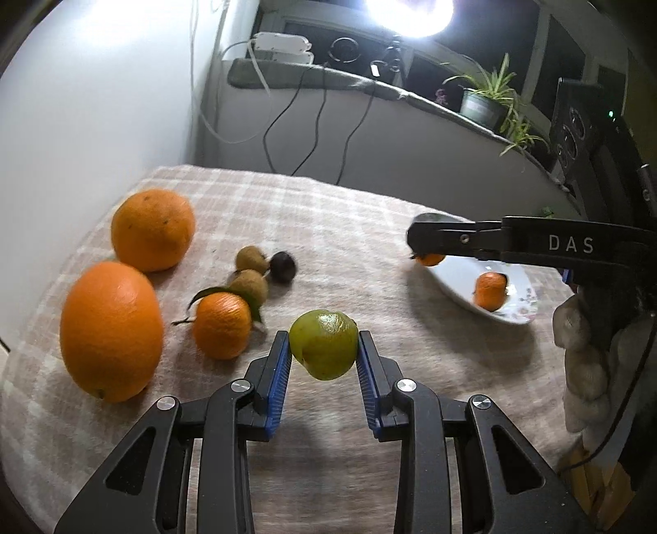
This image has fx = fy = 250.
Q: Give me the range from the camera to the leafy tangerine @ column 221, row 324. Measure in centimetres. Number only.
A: 12.1
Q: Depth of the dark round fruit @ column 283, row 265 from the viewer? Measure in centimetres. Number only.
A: 19.2
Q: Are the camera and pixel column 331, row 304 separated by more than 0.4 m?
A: No
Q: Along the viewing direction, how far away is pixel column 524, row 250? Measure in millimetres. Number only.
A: 69
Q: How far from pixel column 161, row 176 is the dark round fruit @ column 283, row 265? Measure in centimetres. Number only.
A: 25.5
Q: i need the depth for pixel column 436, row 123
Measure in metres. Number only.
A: 0.532
